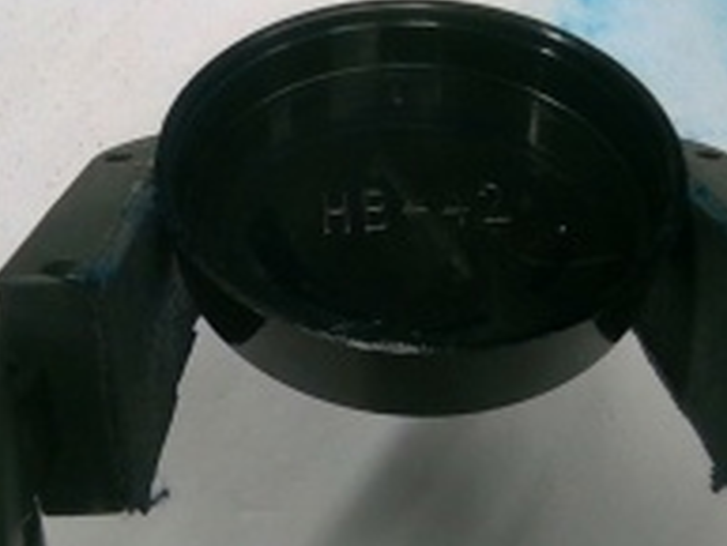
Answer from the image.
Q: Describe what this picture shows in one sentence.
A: A round, glossy black part with a raised rim and faint lettering on its face sits between two dark gripper jaws above a pale surface with a light blue patch in the corner.
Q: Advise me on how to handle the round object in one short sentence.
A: Grip it evenly by its outer sides and avoid scratching its glossy face.
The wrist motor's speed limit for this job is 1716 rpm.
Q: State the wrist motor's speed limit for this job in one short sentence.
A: The wrist motor's speed limit is 1716 rpm.
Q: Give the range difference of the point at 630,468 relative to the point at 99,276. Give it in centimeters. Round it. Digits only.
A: 5
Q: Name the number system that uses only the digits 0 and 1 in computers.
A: Binary
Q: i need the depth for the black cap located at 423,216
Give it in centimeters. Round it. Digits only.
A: 10
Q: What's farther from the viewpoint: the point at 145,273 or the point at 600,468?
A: point at 600,468
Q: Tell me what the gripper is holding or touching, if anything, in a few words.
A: A round black cap-like part
